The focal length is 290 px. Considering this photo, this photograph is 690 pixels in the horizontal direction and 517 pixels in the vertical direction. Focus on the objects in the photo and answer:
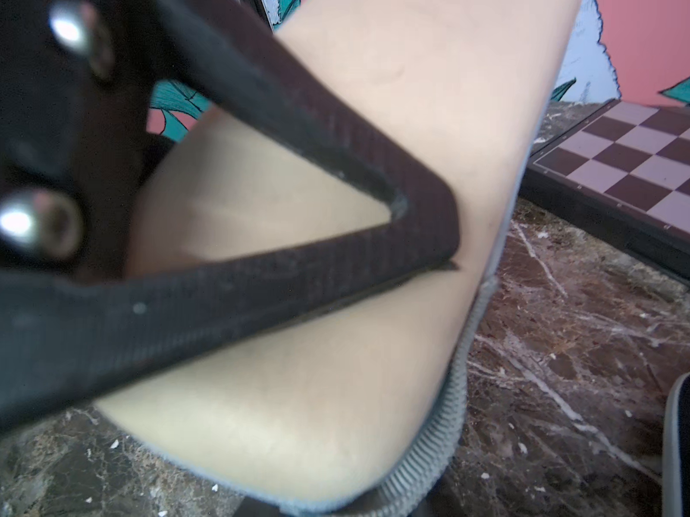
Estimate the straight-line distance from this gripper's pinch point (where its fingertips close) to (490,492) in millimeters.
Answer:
141

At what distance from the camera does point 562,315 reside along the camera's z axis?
22.3cm

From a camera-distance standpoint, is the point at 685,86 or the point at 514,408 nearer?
the point at 514,408

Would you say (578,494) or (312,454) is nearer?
(312,454)

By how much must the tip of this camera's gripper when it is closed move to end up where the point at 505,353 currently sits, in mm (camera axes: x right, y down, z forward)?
(120, 14, 123)

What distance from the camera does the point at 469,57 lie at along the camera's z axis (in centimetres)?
7.7

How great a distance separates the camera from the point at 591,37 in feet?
1.19

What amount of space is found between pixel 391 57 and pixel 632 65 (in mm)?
473

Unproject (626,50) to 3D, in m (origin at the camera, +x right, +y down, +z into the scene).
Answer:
(0.337, -0.233, 0.352)

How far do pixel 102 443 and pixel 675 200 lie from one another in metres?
0.51

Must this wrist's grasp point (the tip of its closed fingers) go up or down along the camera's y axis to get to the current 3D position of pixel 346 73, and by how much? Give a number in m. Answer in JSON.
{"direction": "up", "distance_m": 0.094}

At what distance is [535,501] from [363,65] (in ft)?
0.74

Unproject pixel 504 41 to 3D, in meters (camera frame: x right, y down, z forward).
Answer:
(0.044, -0.056, 0.082)

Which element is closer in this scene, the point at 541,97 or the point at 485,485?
the point at 541,97

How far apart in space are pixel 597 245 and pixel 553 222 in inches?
1.56

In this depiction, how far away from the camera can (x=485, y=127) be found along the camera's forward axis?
0.07 metres

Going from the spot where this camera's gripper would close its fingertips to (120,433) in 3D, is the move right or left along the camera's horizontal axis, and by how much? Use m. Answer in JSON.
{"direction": "left", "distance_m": 0.203}

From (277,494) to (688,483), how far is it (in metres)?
0.20

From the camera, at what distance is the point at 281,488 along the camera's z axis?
4.7cm

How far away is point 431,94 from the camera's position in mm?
73

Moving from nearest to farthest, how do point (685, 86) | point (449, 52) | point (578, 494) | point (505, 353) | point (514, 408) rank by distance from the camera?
point (449, 52), point (578, 494), point (514, 408), point (505, 353), point (685, 86)

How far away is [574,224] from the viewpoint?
0.27 meters

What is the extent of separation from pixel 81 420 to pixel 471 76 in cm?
39.5

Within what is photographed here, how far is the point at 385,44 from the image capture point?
0.07 metres

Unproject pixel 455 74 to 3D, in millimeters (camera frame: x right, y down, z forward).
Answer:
(28, -44, 75)

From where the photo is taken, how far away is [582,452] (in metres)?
0.17

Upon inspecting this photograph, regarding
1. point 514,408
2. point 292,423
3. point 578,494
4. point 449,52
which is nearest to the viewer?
point 292,423
